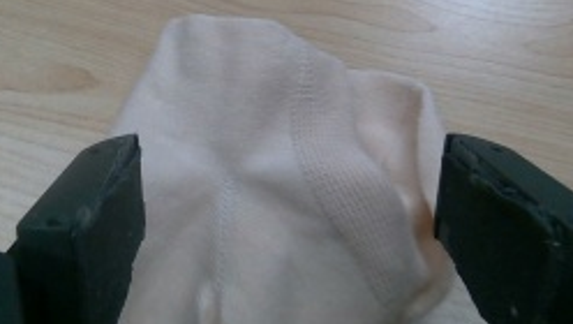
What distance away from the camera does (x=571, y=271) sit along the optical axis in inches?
2.76

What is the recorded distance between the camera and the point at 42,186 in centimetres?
13.7

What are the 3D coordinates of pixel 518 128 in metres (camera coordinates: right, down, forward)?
(0.069, -0.010, 0.154)

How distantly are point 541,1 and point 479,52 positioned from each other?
0.116ft

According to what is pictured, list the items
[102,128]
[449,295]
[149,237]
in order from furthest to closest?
[102,128] > [449,295] > [149,237]

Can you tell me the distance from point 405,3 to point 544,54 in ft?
0.156

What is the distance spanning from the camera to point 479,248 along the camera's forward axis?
0.087 metres

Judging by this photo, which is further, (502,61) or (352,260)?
(502,61)

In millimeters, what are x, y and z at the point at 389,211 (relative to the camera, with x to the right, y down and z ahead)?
(19, 9, 98)

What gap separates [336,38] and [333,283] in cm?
8.4

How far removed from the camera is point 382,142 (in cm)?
12.3

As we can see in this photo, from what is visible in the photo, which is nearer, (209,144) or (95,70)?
(209,144)

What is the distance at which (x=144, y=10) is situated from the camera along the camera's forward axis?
0.169 metres

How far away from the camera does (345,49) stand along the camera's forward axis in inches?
6.48

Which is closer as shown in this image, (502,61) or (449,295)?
(449,295)

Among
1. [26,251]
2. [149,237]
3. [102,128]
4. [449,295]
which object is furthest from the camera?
[102,128]

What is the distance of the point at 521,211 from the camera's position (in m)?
0.076

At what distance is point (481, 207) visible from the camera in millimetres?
86

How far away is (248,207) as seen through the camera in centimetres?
12.1

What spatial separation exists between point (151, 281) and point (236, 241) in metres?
0.026

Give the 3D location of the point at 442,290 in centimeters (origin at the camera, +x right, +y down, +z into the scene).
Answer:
(3.8, 3.1, 12.6)

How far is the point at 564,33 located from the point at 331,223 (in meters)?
0.114

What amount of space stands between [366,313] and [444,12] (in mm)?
108
